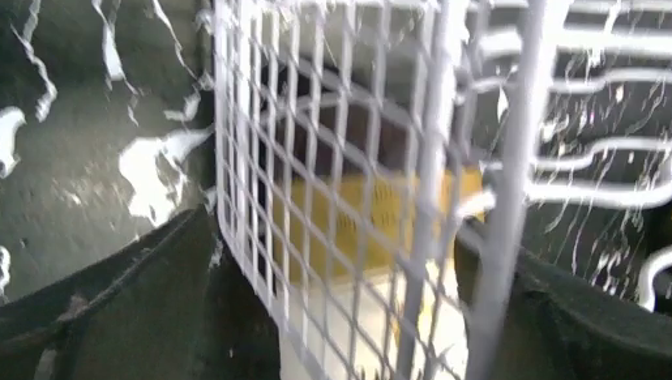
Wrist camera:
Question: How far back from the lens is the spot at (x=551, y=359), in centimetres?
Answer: around 8 cm

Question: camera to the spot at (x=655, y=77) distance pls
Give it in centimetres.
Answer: around 33 cm

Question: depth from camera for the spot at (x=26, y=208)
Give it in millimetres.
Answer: around 194 mm

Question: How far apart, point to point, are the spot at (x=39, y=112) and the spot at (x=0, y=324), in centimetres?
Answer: around 13 cm

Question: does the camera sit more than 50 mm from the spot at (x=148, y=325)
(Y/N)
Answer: Y

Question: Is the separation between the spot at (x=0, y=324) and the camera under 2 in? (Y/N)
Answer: N

